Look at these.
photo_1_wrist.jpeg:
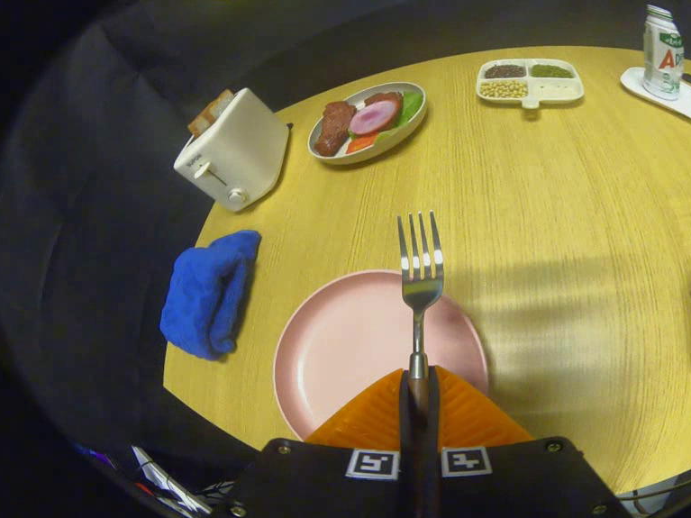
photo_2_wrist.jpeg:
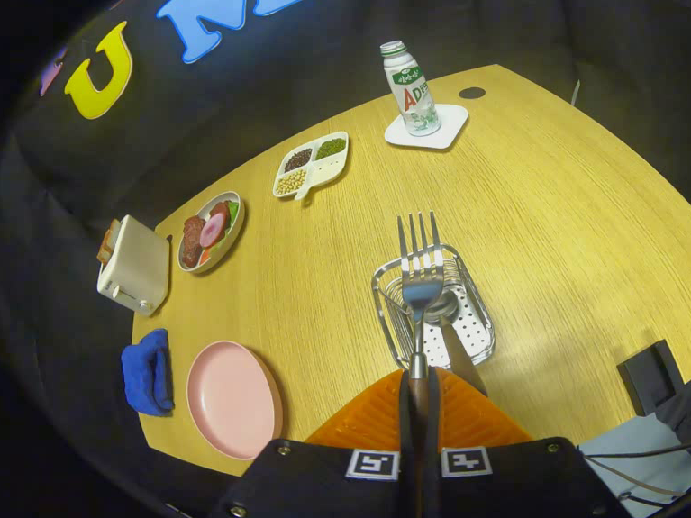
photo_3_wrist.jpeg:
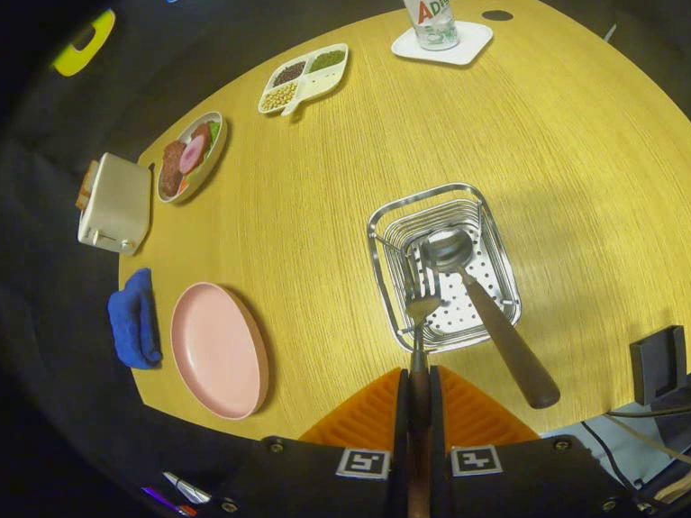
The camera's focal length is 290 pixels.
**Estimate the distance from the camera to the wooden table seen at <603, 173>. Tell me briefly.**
18.9 cm or so.

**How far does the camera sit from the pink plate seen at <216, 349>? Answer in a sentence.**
I'd say 36.5 cm.

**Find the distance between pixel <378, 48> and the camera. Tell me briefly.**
Depth: 36.3 cm.

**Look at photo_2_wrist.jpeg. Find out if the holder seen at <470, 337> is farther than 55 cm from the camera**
No

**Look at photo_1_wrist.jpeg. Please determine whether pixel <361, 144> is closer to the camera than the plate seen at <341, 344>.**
No

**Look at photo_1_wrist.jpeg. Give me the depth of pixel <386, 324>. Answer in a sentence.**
The camera is 25.2 cm from pixel <386, 324>.

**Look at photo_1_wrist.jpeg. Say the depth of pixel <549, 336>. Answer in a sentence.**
The depth is 17.4 cm.

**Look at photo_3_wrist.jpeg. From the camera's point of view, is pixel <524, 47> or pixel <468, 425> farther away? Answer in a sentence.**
Pixel <524, 47> is the farther one.

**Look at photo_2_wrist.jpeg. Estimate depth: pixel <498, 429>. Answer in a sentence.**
I'd say 7.5 cm.

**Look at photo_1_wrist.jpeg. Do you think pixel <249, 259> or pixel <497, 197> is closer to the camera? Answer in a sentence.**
The closer one is pixel <497, 197>.

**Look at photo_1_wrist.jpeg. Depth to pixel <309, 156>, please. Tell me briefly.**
Somewhere near 48.4 cm.

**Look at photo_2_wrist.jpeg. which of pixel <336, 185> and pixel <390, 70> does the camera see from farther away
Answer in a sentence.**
Pixel <336, 185> is more distant.

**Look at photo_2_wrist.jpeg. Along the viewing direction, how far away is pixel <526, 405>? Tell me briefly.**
Maybe 19.7 cm.

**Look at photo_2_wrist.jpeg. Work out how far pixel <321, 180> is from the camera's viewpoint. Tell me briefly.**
Estimated at 50.2 cm.

